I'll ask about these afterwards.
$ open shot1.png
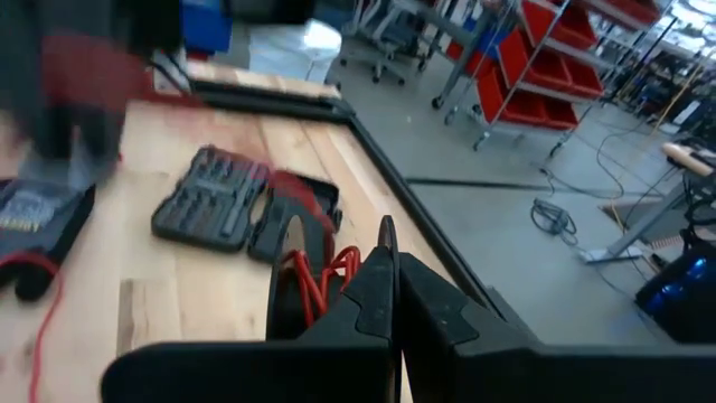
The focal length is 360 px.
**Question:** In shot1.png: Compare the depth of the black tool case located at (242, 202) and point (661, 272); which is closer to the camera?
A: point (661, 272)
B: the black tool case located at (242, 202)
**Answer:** B

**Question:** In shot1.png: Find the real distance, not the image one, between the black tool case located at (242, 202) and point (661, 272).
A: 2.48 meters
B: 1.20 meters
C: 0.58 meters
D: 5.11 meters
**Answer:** A

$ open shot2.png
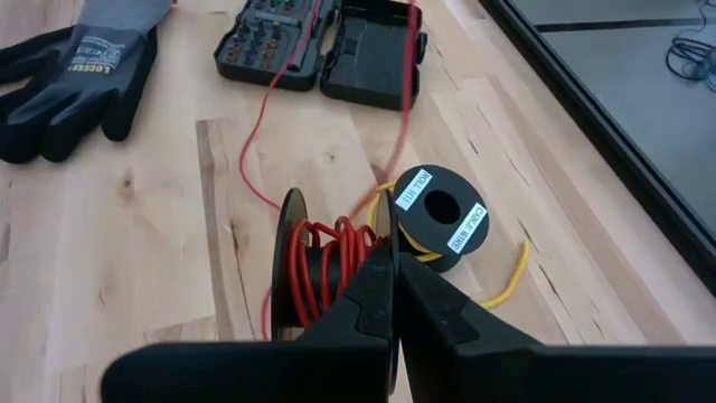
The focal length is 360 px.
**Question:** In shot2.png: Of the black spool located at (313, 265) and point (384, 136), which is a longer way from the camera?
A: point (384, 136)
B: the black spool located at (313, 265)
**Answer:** A

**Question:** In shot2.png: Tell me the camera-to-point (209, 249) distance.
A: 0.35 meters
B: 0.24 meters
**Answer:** B

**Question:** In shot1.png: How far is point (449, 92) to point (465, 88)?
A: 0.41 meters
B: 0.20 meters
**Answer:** B

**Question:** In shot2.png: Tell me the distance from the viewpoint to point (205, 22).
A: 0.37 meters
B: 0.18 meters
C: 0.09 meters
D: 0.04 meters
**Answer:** A

